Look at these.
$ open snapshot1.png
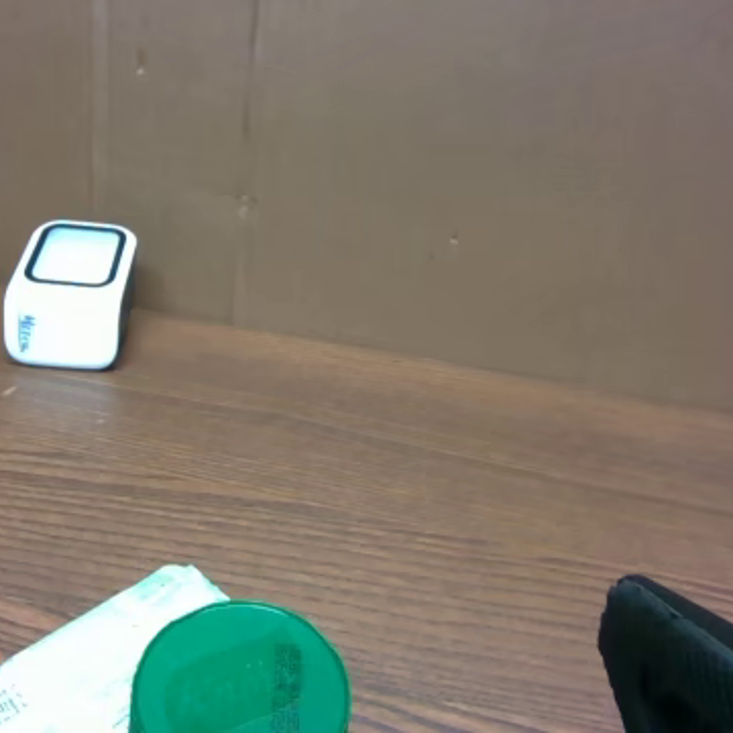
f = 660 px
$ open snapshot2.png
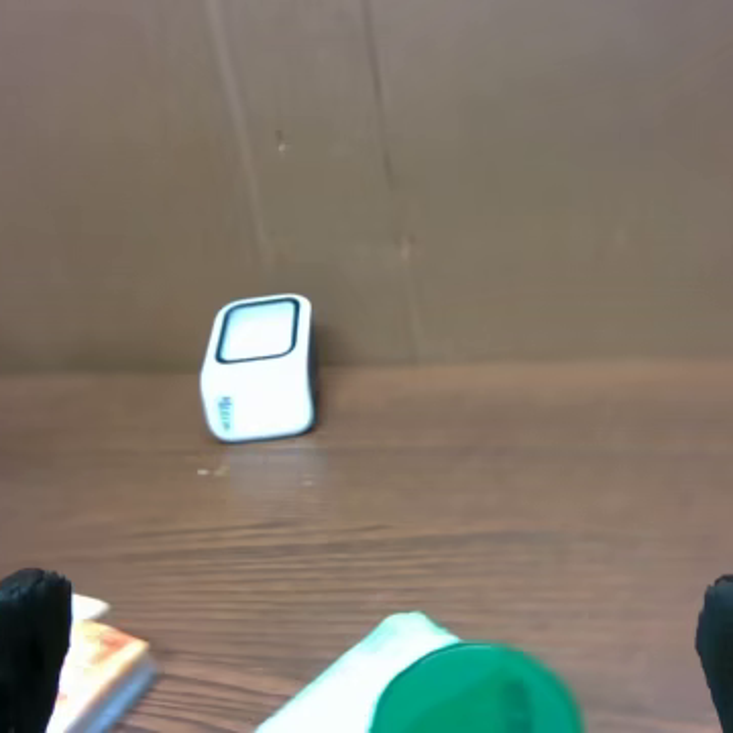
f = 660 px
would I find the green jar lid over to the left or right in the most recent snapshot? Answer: Right.
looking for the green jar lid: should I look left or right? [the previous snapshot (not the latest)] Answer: Left.
